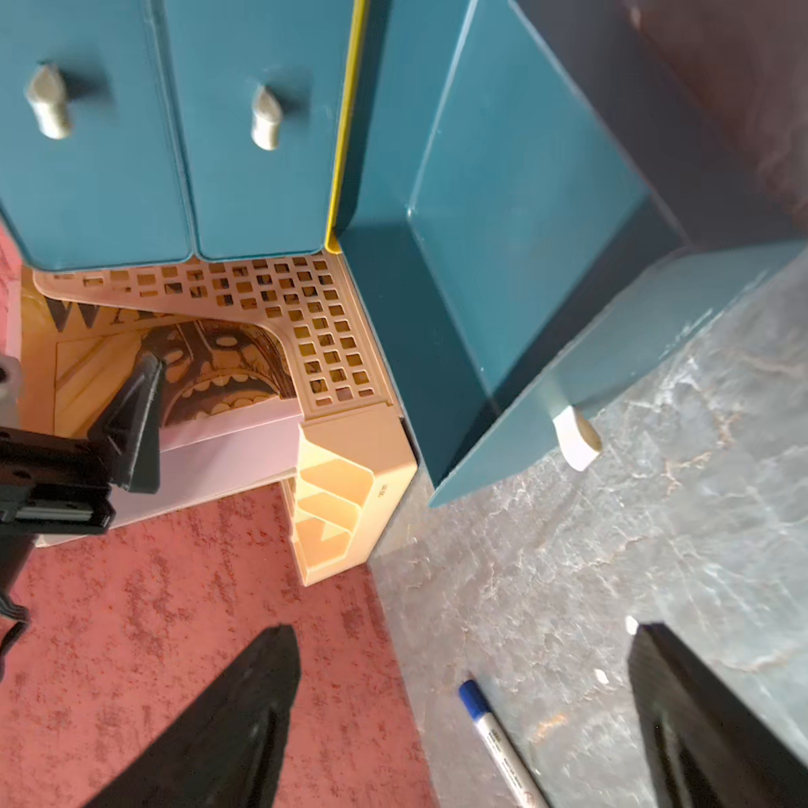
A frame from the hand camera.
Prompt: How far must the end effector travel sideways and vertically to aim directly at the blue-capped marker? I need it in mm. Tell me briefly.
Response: It needs 39 mm to the right and 303 mm down.

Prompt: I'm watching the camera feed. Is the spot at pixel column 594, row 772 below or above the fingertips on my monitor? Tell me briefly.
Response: The spot at pixel column 594, row 772 appears below the fingertips in the image.

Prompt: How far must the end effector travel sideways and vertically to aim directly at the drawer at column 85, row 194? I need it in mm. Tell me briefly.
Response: It needs 172 mm to the left and 72 mm up.

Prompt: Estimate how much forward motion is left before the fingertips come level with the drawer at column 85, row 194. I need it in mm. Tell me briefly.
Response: The drawer at column 85, row 194 is 159 mm ahead.

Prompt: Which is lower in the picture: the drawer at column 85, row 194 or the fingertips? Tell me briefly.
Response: In the picture, the fingertips appear lower than the drawer at column 85, row 194.

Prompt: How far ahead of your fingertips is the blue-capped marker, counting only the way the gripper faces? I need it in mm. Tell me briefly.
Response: 133 mm from the fingertips.

